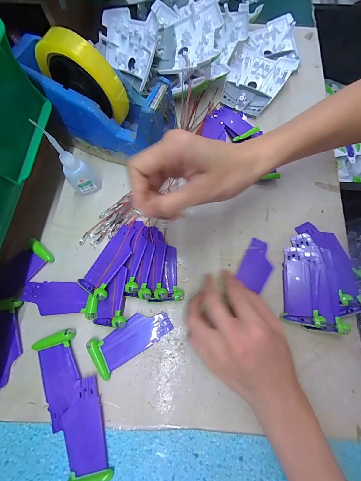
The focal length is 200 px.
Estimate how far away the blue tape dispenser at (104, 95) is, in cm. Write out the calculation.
Edge pixels: (13, 47), (173, 128)
Real span ≈ 22.6 cm
Span in the image = √((173 - 13)² + (128 - 47)²) = 179 px
Distance from the camera = focal length × real span / span in the image = 200 × 22.6 / 179 = 25.3 cm
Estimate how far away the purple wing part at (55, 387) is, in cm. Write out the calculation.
Edge pixels: (40, 340), (62, 429)
Real span ≈ 9.8 cm
Span in the image = √((62 - 40)² + (429 - 340)²) = 92 px
Distance from the camera = focal length × real span / span in the image = 200 × 9.8 / 92 = 21.3 cm
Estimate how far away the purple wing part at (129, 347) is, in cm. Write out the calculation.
Edge pixels: (96, 369), (166, 314)
Real span ≈ 10.1 cm
Span in the image = √((166 - 96)² + (369 - 314)²) = 89 px
Distance from the camera = focal length × real span / span in the image = 200 × 10.1 / 89 = 22.7 cm
